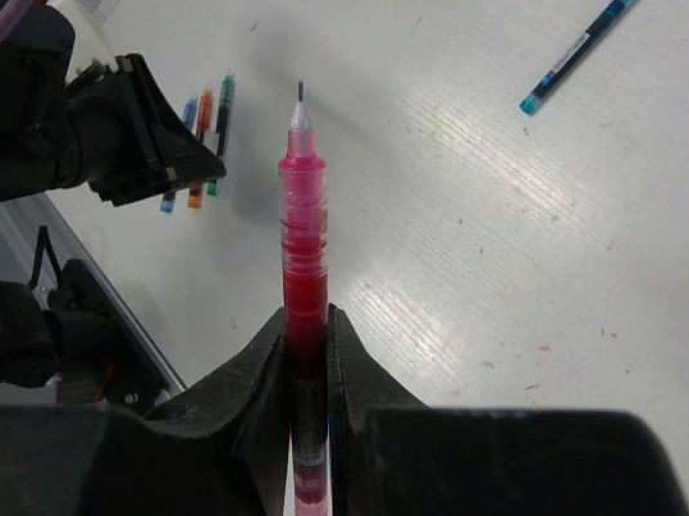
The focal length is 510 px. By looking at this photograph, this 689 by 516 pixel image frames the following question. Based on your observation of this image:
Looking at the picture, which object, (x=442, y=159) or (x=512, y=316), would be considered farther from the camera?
(x=442, y=159)

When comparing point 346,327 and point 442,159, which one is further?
point 442,159

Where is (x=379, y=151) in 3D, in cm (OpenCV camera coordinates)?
(2.8, -8.5, 40.3)

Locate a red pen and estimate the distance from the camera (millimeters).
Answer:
(304, 209), 98 millimeters

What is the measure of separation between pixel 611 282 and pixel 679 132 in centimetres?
9.9

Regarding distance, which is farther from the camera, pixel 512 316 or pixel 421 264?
pixel 421 264

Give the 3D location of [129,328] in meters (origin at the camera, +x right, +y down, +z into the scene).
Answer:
(-0.225, 0.074, 0.518)

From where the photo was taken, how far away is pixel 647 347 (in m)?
0.309

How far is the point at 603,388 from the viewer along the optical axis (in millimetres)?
318

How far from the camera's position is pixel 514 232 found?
0.351 meters

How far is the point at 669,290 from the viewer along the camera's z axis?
306 millimetres

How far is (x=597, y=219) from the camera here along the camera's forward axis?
32.7cm

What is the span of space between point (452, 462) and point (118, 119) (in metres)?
0.363

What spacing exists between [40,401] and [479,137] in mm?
571

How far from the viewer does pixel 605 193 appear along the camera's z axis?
326mm

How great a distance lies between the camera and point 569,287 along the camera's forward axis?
0.332 m

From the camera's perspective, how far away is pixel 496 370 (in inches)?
13.75

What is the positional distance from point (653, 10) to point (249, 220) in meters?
0.339
